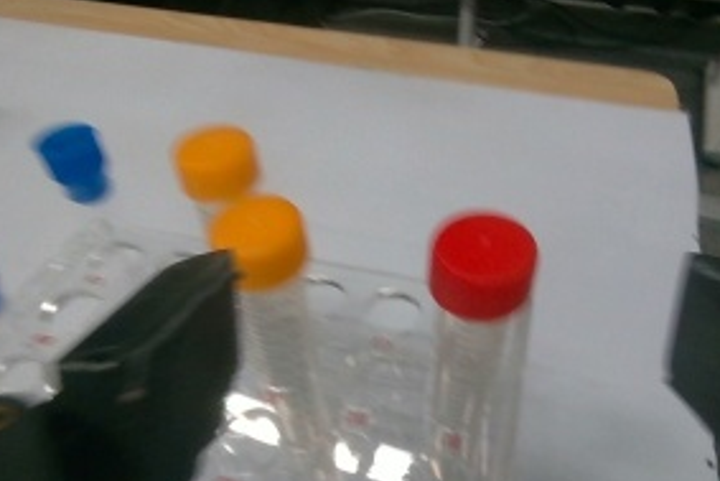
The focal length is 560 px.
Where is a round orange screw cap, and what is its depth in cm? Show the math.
Pixel: (258, 230)
Opposite edges: (240, 199), (281, 281)
Apparent span = sqrt((281 - 240)^2 + (281 - 199)^2) = 92 px
Physical span: about 2.1 cm
Depth = focal length * physical span / apparent span = 560 * 2.1 / 92 = 12.8 cm
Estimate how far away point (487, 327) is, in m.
0.107
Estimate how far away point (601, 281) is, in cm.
26.5
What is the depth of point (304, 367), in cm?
14.4
